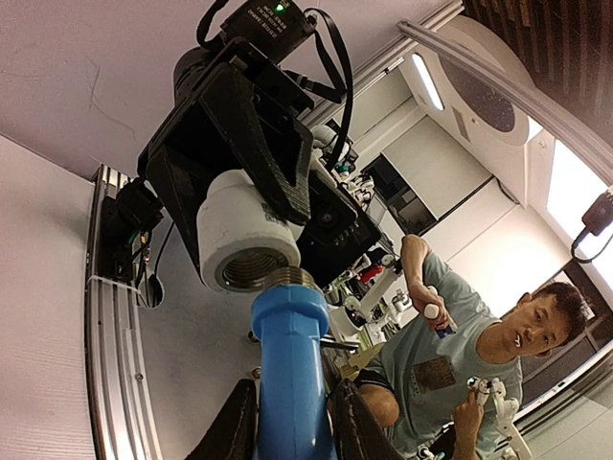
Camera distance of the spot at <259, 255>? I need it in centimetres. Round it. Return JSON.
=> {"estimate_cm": 12}
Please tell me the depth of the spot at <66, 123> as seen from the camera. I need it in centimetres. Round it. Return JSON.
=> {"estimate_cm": 53}
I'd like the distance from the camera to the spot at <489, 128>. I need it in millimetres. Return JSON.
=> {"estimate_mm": 3052}
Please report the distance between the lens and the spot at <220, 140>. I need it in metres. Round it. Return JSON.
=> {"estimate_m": 0.17}
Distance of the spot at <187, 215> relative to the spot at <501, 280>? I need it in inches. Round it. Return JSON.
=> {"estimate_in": 185}
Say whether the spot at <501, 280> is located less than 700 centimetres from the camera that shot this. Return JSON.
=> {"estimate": true}
